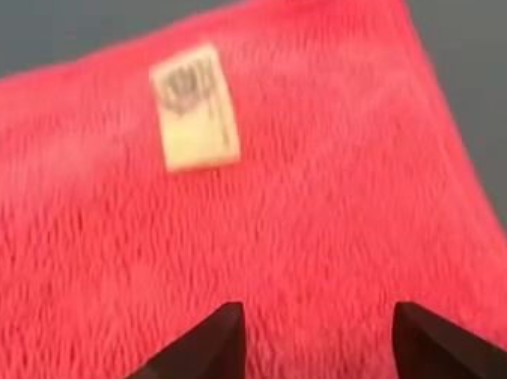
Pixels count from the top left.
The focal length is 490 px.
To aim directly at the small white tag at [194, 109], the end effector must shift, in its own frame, up.
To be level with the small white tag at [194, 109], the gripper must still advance 5.4 cm.
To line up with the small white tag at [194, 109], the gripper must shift left.
